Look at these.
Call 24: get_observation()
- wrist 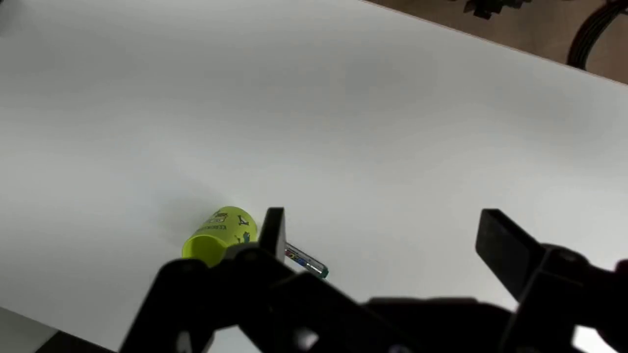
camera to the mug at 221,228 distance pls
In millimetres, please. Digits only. 535
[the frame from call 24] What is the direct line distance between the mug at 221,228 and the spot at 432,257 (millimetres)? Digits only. 332
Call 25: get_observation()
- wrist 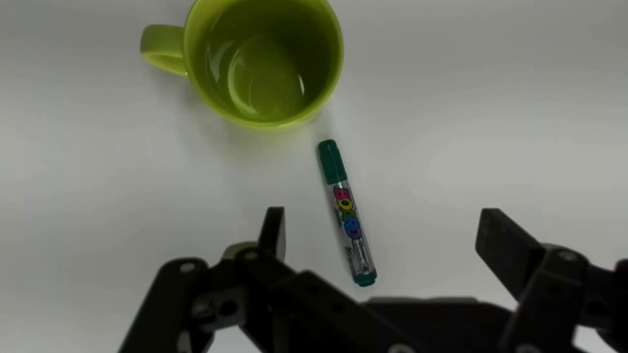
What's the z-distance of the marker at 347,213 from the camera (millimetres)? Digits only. 278
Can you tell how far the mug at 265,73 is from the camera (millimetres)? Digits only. 274
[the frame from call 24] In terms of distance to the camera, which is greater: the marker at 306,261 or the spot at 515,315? marker at 306,261
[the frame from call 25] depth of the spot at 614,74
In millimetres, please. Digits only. 295
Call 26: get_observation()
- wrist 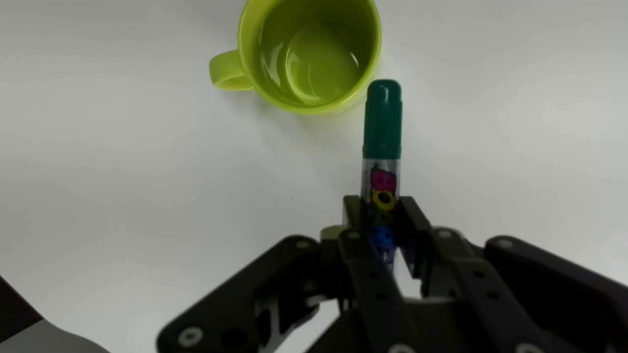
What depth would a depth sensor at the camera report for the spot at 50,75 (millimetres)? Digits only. 359
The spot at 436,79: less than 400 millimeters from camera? yep
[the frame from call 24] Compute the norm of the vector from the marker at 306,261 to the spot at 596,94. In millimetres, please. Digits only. 469
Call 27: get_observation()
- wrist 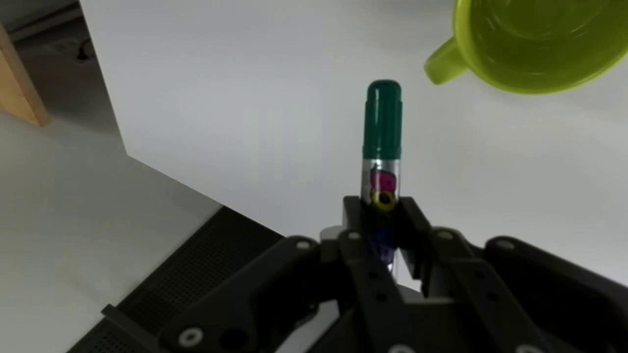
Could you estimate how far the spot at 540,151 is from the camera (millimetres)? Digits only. 309
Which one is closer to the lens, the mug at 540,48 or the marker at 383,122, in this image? marker
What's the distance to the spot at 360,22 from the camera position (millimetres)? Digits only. 323
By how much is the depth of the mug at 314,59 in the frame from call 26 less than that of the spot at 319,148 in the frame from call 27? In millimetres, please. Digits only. 144
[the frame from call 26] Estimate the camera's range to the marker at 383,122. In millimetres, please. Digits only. 158
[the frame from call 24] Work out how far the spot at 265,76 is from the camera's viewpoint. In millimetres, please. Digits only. 514
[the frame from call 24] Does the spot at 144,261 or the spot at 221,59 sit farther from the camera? spot at 144,261
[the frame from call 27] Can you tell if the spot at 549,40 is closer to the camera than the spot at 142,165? yep
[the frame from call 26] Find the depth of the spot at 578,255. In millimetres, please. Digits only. 287
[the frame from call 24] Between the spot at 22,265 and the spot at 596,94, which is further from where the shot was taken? spot at 22,265
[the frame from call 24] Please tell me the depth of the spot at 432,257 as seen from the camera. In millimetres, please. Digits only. 571
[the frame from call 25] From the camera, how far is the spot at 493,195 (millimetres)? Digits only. 297
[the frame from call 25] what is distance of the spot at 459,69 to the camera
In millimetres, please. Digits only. 290
